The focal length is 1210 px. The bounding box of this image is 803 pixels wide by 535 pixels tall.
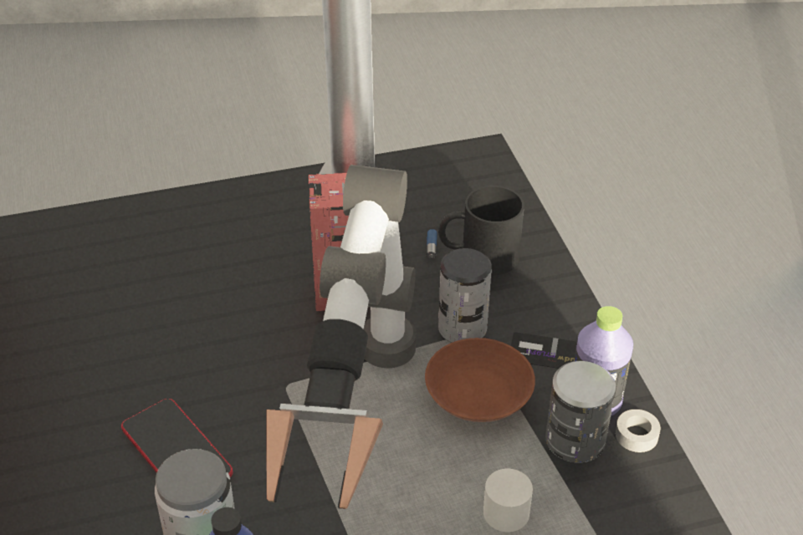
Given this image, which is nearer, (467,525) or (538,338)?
(467,525)

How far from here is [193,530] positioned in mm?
1311

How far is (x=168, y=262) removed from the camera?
1.741 m

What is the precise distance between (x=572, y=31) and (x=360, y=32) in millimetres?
2358

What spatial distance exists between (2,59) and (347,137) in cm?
234.0

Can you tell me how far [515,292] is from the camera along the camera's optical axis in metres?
1.698

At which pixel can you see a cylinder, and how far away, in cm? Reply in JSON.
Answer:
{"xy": [508, 500], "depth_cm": 137.5}

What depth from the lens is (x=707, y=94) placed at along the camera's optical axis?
3.497 metres

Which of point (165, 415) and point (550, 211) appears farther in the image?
point (550, 211)

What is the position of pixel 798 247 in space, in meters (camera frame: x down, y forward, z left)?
(-0.051, 3.005, -0.987)

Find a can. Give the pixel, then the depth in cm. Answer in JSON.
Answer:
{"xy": [464, 294], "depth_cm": 155.4}

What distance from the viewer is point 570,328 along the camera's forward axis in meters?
1.648

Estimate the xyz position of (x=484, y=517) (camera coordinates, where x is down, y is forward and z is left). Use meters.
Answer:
(0.293, 1.415, -0.097)

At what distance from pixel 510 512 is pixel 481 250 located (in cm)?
44.2

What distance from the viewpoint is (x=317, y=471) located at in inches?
57.72

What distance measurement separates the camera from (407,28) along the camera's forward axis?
3.752 meters

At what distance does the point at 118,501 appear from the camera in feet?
4.697

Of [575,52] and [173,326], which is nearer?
[173,326]

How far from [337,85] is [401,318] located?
1.023ft
